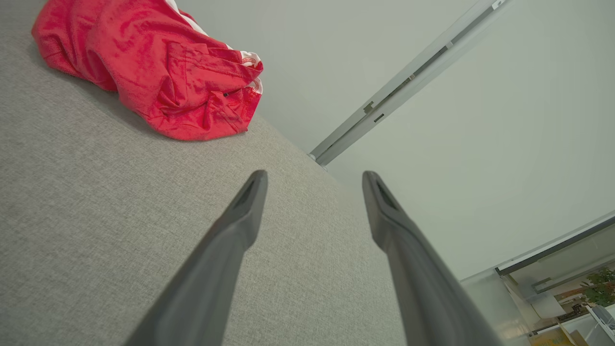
Input: Now find how far the spot at (101, 39) is from the spot at (313, 57). [inches]
Output: About 20.6 inches
Input: Looking at this photo, is the spot at (193, 181) farther from the camera than the spot at (313, 57)?
Output: No
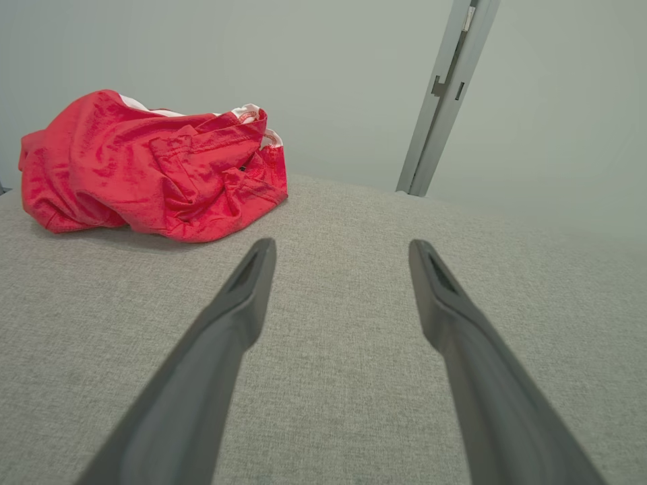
Input: Now find how far the spot at (481, 432) is from the spot at (388, 413). [inches]
Output: About 6.3 inches
Input: Looking at this photo, is the spot at (481, 432) farther from the camera than the spot at (388, 413)?
Output: No
